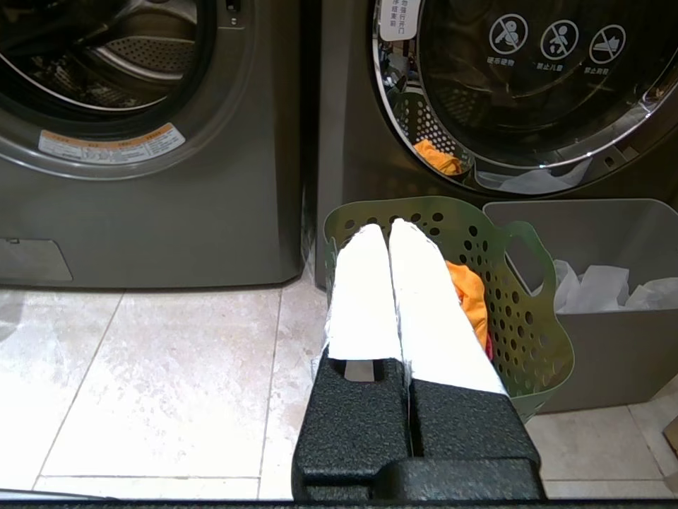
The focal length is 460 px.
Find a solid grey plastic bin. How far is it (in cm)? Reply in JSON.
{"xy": [634, 345], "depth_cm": 69.8}
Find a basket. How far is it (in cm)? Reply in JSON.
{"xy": [534, 350], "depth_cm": 63.0}
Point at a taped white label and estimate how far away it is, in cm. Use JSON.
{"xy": [145, 147], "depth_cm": 79.3}
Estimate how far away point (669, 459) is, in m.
0.786
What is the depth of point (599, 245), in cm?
89.5
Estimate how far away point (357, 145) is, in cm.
77.7
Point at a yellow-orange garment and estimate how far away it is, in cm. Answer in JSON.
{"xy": [446, 163], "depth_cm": 78.6}
